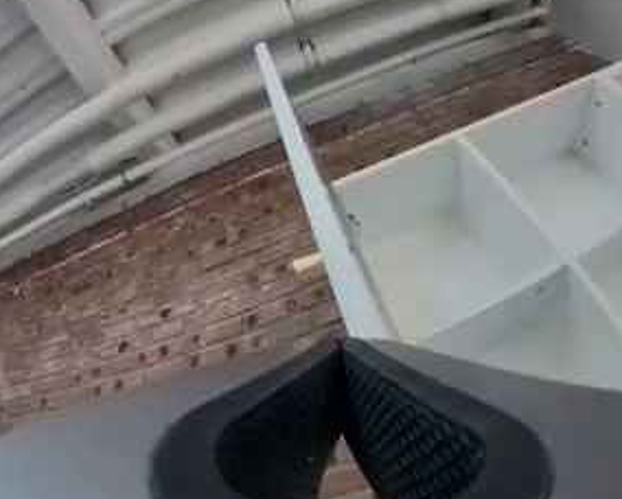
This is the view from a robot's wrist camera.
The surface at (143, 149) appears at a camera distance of 122 centimeters.
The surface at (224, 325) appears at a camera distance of 91 centimeters.
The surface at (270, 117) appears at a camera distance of 114 centimeters.
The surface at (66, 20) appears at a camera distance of 84 centimeters.
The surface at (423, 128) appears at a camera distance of 104 centimeters.
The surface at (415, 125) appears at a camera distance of 107 centimeters.
